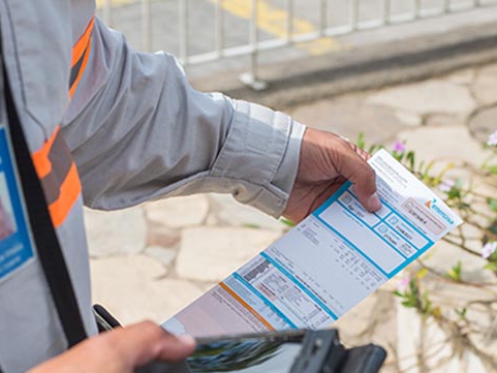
Measured from the camera, pixel column 7, row 28 is 3.3 feet away.
Judging by eye, the printed utility bill at column 324, row 259 is 4.4 feet from the camera.
From pixel column 7, row 28 to the printed utility bill at column 324, row 259 it is 1.4 feet.
Pixel column 175, row 141 sits 4.3 feet from the camera.
Pixel column 236, row 184 has a depth from the camera of 4.5 feet.
Relative to the camera, pixel column 418, row 206 sits at a depth of 4.5 feet.
